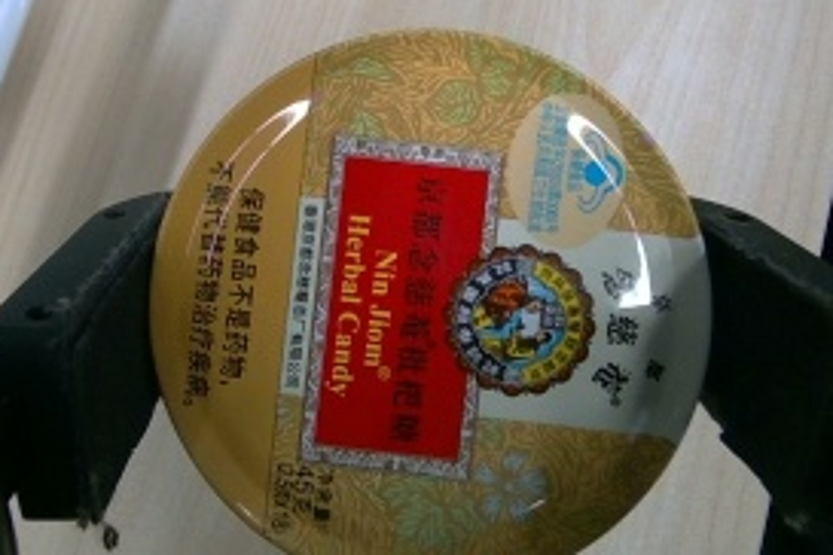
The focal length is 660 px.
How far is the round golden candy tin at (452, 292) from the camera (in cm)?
8.0
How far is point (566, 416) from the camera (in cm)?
7.8
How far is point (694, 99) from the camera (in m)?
0.182
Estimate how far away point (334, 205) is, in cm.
7.9
